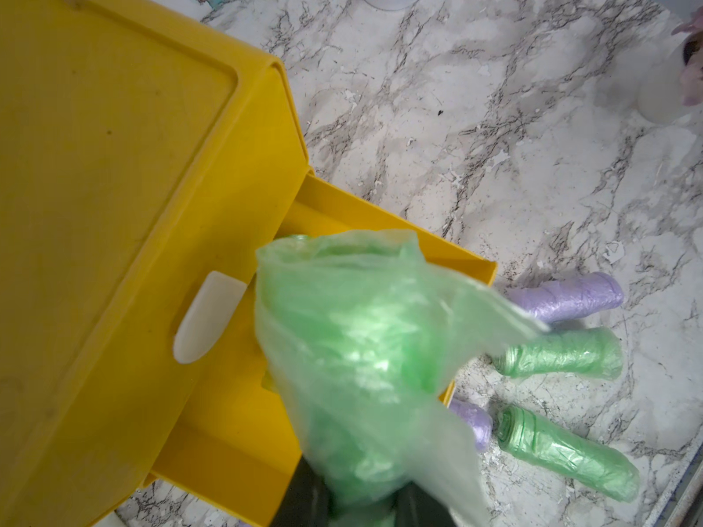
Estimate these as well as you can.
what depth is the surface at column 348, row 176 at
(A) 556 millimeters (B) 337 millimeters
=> (B)
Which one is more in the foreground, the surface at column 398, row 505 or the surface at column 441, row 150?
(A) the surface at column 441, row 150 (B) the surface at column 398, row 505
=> (B)
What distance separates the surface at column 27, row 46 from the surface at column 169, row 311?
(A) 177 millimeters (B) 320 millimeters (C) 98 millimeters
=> (C)
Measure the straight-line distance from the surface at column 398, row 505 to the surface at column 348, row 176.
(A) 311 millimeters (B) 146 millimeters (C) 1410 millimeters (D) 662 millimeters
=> (A)
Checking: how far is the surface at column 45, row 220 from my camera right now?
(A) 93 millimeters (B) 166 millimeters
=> (A)
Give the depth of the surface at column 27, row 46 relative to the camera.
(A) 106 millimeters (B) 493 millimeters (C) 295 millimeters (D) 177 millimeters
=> (A)
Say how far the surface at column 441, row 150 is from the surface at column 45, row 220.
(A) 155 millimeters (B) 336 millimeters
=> (B)
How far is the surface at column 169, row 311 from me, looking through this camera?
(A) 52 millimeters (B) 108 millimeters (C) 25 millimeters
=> (B)
